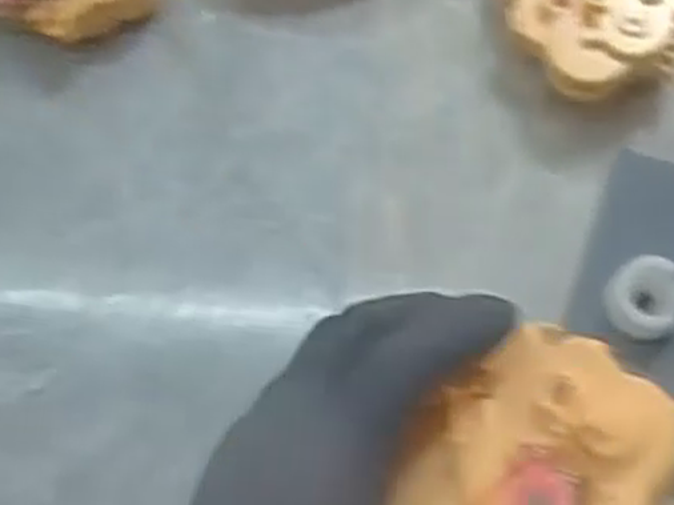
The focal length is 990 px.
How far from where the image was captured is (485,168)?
37.9cm

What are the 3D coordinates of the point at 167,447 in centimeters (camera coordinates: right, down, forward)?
(-6.1, 7.1, 37.6)

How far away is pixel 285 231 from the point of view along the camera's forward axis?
38.6 centimetres

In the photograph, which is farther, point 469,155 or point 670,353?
point 469,155

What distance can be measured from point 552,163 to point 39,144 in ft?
0.664

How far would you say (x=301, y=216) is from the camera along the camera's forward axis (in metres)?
0.386

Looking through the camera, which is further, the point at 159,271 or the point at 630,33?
the point at 159,271

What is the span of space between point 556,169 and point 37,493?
22.5cm

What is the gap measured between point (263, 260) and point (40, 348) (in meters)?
0.088

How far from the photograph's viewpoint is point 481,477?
0.280 metres

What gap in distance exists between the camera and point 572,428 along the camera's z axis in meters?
0.261

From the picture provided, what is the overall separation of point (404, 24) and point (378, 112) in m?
0.038

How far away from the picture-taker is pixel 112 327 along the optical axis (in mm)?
387

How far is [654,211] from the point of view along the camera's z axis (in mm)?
357

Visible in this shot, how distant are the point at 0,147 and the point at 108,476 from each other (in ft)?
0.452

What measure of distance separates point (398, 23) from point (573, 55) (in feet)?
0.261

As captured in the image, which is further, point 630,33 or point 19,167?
point 19,167

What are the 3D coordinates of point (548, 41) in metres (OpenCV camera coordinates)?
(0.076, -0.076, 0.350)

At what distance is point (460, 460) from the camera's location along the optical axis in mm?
281

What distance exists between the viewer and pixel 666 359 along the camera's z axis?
1.115ft

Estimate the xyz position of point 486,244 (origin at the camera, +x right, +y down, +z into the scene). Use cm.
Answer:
(5.7, -0.3, 37.5)
